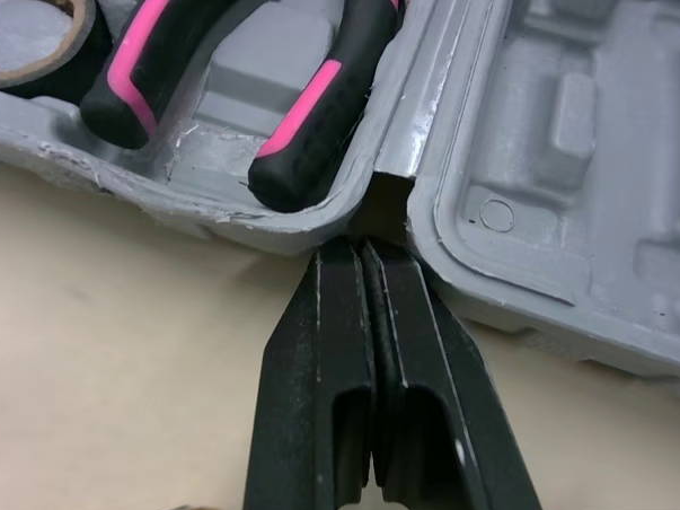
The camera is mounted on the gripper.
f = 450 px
How far would I have to move to get from the spot at <630, 192> to the spot at <638, 480> in a straight line? (Unit: centimetres) Leave out the unit.
6.3

am i right that the spot at <201, 325> is further from camera than the spot at <558, 287>
(yes/no)
Yes.

How distant is the spot at <86, 261> from the spot at <201, 325>? (Unit: centimetres) Leave out the unit.
3.1

